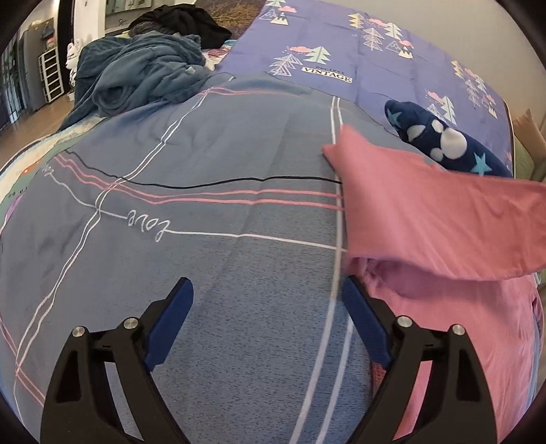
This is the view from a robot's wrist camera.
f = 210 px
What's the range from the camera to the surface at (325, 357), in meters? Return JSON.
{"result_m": 0.093}
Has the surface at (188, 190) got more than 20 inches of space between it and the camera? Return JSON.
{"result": false}
